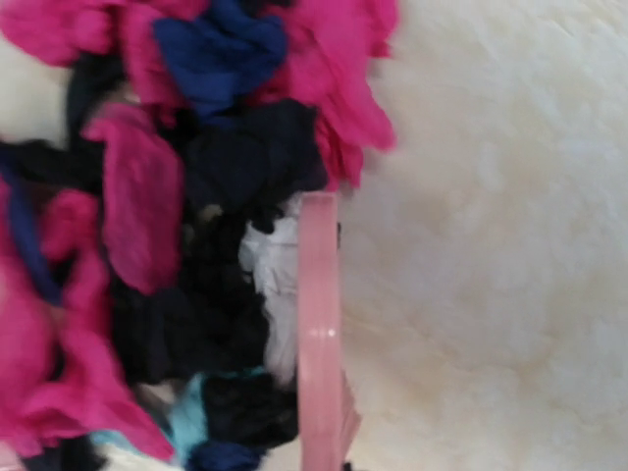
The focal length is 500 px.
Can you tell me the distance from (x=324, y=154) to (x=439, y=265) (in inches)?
3.19

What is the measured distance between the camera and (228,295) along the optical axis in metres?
0.192

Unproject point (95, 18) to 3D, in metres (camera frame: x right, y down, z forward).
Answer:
(-0.081, -0.083, 0.173)

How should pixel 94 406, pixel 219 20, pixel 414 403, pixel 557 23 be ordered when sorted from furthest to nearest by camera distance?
pixel 557 23, pixel 414 403, pixel 219 20, pixel 94 406

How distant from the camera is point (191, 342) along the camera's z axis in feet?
0.581

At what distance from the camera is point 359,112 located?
20.9 centimetres

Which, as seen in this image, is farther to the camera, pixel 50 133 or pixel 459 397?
pixel 459 397

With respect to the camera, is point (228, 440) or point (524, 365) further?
point (524, 365)

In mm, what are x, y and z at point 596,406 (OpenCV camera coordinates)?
(176, 105, 273)

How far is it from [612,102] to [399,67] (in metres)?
0.150

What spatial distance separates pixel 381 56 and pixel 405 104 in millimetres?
30

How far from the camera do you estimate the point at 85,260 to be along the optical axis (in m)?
0.171

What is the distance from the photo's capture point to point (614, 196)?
0.908 feet

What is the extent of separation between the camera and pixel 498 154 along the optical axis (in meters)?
0.253

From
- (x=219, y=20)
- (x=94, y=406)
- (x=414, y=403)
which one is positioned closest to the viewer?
(x=94, y=406)

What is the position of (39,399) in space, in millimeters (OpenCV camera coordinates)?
(-94, 57, 157)

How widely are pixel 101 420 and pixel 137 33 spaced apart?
13.9 cm

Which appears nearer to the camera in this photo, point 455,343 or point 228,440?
point 228,440

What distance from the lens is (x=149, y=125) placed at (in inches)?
6.85

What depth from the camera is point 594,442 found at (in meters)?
0.273

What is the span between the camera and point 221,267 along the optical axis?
0.193 metres

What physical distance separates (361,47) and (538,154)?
124 mm

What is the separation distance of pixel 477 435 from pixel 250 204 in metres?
0.174
